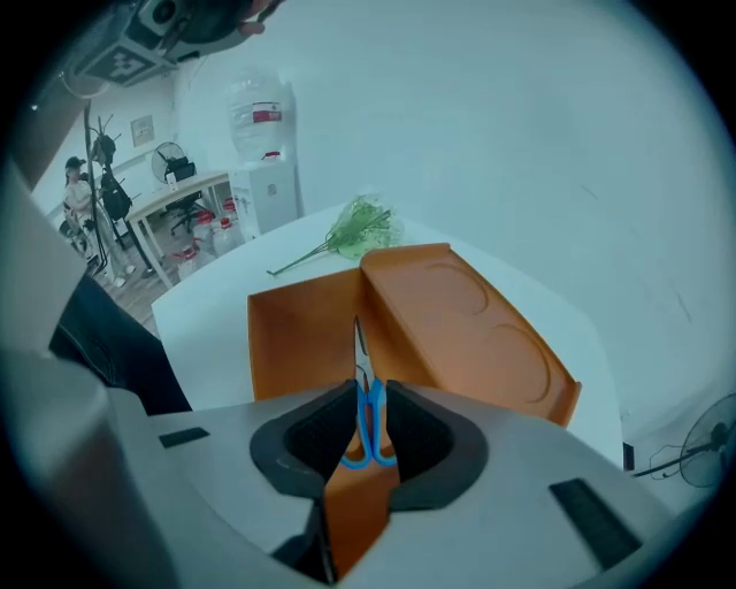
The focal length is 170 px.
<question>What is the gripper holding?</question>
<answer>The gripper is holding a pair of scissors.</answer>
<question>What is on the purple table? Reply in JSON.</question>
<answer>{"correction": "the table is white, not purple", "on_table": ["orange box", "green sprig"]}</answer>
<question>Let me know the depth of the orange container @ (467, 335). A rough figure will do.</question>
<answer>152mm.</answer>
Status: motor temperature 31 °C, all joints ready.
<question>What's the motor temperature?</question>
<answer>31 °C</answer>
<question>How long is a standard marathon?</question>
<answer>A standard marathon is about 42.2 kilometres long.</answer>
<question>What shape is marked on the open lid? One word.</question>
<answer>Circles</answer>
